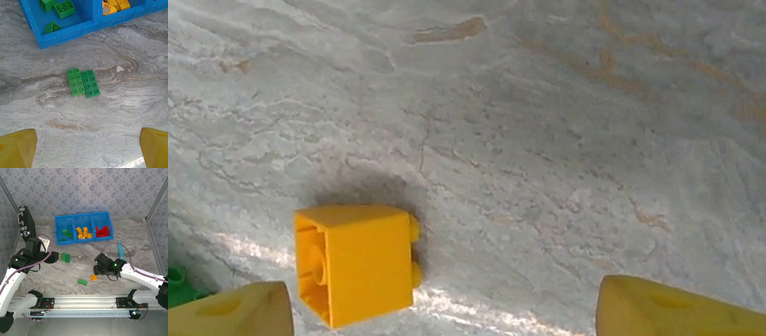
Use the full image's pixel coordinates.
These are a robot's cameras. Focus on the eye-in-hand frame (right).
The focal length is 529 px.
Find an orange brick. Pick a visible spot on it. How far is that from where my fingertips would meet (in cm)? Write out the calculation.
Where the fingertips would meet: pixel (445, 305), depth ≈ 9.3 cm
Orange brick: pixel (354, 263), depth ≈ 16.1 cm
Ahead = object depth - fingertip depth = 16.1 - 9.3 = 6.8 cm
Right of the fingertips ≈ -2.7 cm
Down from the fingertips ≈ 1.3 cm
Total distance = sqrt(ahead^2 + right^2 + down^2) = sqrt(6.8^2 + (-2.7)^2 + 1.3^2) = 7.4 cm
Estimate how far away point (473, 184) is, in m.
0.181
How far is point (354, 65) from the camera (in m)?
0.187
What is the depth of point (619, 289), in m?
0.084
